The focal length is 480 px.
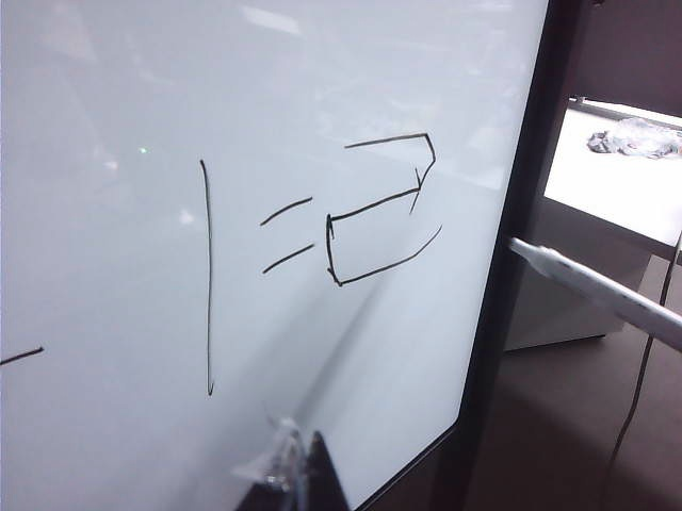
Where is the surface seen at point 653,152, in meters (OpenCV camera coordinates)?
(0.659, -0.226, 1.055)

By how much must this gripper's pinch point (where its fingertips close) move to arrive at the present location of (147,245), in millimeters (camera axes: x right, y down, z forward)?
(-73, -43, 102)

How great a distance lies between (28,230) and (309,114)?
12.4 cm

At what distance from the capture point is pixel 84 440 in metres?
0.214

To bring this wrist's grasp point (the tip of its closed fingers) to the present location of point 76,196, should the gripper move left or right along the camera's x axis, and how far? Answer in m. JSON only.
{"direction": "left", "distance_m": 0.087}

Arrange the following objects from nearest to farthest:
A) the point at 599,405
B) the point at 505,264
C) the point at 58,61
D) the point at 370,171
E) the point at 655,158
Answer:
the point at 58,61 < the point at 370,171 < the point at 505,264 < the point at 655,158 < the point at 599,405

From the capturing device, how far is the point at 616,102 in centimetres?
130.6

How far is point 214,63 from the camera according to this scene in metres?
0.186

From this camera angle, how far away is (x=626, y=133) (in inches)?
43.39

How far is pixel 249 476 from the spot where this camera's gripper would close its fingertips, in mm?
246

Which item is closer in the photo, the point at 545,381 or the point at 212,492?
the point at 212,492

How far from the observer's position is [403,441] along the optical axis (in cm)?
46.3

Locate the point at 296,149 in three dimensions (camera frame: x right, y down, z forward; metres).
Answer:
(-0.025, -0.051, 0.231)

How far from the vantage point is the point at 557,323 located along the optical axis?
5.246 feet

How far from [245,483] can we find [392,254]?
176 mm

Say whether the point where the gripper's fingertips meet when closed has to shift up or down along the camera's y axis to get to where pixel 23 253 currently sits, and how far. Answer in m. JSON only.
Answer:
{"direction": "up", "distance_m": 0.039}

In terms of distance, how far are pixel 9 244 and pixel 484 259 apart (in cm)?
34.9

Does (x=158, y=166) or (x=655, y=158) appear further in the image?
(x=655, y=158)

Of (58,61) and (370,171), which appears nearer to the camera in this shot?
(58,61)

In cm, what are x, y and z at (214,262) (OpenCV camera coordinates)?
(-6.3, 0.3, 22.4)

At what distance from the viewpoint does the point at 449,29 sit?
0.271m

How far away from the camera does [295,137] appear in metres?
0.227

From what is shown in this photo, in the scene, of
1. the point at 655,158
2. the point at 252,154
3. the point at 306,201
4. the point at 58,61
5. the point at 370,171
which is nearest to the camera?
the point at 58,61

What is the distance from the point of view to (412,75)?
0.872ft

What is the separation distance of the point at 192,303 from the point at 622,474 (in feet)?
4.634

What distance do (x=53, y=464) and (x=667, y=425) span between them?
64.46 inches

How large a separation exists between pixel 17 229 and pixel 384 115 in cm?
17.7
